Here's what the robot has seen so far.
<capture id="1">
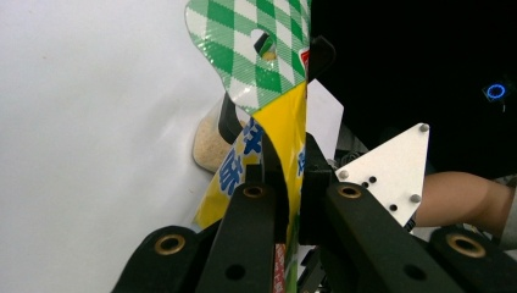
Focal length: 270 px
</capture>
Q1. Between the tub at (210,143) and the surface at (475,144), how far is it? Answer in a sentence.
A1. In the real scene, the surface at (475,144) and the tub at (210,143) are separated by 63.4 inches, point to point.

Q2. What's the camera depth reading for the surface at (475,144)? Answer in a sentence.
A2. The distance between the lens and the surface at (475,144) is 53.8 inches.

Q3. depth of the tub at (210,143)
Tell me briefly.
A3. The scene depth at the tub at (210,143) is 10.7 inches.

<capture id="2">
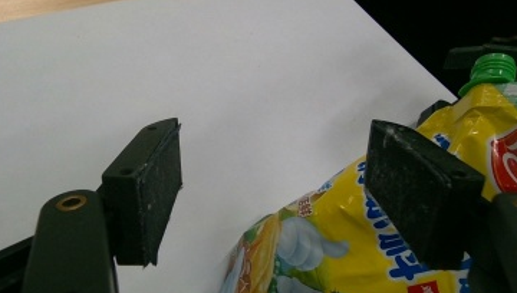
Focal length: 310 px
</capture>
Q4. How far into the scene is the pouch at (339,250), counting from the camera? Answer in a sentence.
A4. The distance between the lens and the pouch at (339,250) is 6.0 inches.

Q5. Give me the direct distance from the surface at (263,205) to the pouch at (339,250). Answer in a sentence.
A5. The distance from the surface at (263,205) to the pouch at (339,250) is 4.5 inches.

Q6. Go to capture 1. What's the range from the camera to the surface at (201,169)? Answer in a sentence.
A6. The range from the camera to the surface at (201,169) is 11.9 inches.

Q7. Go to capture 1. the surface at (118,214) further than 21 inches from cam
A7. No.

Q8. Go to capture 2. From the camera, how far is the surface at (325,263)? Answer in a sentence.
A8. From where the picture was taken, the surface at (325,263) is about 6.0 inches away.

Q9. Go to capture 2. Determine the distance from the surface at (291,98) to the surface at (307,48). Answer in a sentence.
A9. The segment joining the surface at (291,98) and the surface at (307,48) has a length of 4.1 inches.

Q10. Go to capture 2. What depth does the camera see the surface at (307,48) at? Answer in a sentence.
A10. The z-distance from the camera to the surface at (307,48) is 16.3 inches.

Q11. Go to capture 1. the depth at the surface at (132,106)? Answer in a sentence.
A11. Measured from the camera, the surface at (132,106) is 11.2 inches away.

